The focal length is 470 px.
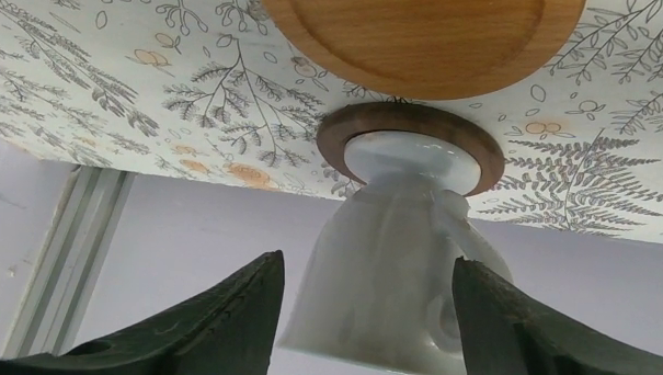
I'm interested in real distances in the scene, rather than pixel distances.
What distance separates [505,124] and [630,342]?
20.6 centimetres

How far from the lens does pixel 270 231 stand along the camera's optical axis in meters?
0.377

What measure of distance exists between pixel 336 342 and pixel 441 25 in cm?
10.9

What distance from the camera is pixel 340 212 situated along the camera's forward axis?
203 mm

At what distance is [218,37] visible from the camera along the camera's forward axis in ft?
0.588

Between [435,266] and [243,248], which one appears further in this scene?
[243,248]

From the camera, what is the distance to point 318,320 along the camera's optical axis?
0.173 metres

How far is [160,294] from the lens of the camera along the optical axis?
0.379 metres

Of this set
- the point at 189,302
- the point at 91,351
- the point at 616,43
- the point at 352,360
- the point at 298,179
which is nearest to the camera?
the point at 91,351

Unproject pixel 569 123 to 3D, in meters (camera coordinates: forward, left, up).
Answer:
(0.175, -0.092, 0.025)

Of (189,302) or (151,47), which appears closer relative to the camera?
(189,302)

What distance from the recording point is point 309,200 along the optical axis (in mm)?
378

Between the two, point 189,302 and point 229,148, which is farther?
point 229,148

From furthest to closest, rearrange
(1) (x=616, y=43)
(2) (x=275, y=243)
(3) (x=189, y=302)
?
(2) (x=275, y=243), (1) (x=616, y=43), (3) (x=189, y=302)

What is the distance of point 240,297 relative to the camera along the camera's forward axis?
0.104 m

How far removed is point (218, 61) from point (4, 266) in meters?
0.286

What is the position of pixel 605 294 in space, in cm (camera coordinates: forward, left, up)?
(30.2, -18.8, -7.3)

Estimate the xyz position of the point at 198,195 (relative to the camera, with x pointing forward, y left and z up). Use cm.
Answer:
(40.5, 10.9, -0.7)

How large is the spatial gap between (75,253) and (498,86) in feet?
1.211

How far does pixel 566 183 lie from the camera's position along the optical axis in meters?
0.223

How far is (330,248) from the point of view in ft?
0.623

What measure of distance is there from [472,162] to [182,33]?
12.8cm

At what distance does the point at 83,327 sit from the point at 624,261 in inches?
16.10
